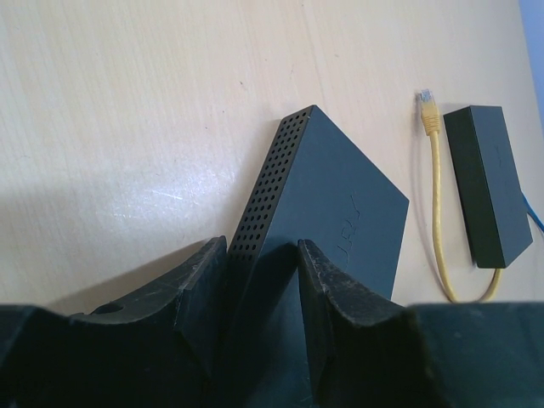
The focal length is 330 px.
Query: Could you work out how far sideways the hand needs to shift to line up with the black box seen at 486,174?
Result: 206 mm right.
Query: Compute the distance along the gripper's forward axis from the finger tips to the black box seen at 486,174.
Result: 138 mm.
